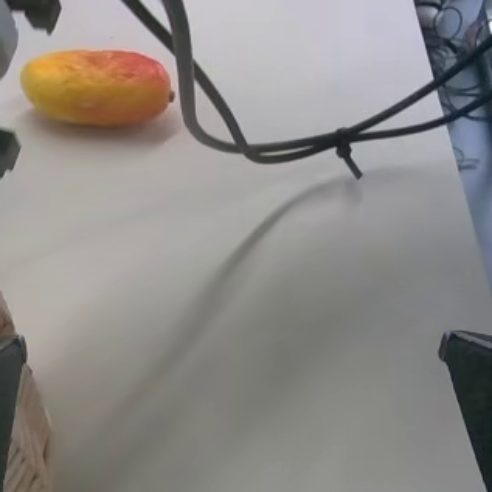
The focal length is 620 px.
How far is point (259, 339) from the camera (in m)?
0.318
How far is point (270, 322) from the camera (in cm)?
32.4
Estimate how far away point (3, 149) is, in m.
0.173
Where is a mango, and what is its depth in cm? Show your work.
Position in the image: (90, 89)
Edge pixels: (97, 51), (97, 126)
Apparent size = 126 - 51 = 75 px
Physical size ~ 4.9 cm
Distance = focal length * physical size / apparent size = 620 * 4.9 / 75 = 40.5 cm
